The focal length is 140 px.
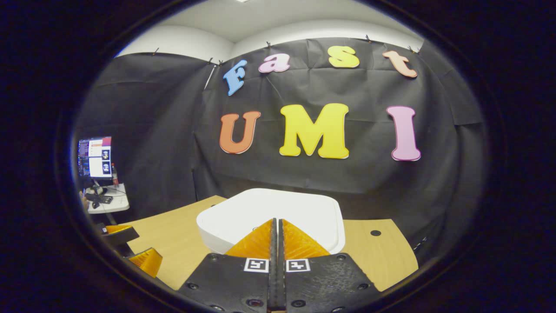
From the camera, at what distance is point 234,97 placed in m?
0.864

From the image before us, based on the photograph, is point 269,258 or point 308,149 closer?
point 269,258

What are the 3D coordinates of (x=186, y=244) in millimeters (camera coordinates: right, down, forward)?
(-357, 362, 344)

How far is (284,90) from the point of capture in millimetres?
704

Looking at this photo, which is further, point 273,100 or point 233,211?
point 273,100

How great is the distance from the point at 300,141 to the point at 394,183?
52.5cm

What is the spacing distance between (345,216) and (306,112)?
62.9cm

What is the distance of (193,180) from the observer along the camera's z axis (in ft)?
3.279

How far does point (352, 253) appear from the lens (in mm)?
342

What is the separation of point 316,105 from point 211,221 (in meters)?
0.683

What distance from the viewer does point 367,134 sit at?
52.7 centimetres

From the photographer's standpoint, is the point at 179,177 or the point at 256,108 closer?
the point at 256,108

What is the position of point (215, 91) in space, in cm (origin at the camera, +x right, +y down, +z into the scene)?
(-55.7, -68.0, 96.6)

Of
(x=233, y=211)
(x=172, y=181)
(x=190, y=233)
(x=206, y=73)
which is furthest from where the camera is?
(x=206, y=73)

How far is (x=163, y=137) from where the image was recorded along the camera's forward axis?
2.507 feet

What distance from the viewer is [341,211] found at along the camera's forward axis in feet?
1.952

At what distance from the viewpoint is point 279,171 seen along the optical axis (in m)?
0.720

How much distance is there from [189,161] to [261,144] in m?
0.688

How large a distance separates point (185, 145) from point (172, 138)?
0.138 metres

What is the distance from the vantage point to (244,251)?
0.248 feet

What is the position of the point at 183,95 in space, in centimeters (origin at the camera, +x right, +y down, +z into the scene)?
(-81.1, -62.5, 84.1)

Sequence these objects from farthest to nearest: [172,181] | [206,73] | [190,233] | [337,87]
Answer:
1. [206,73]
2. [172,181]
3. [337,87]
4. [190,233]

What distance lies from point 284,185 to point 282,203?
425 millimetres
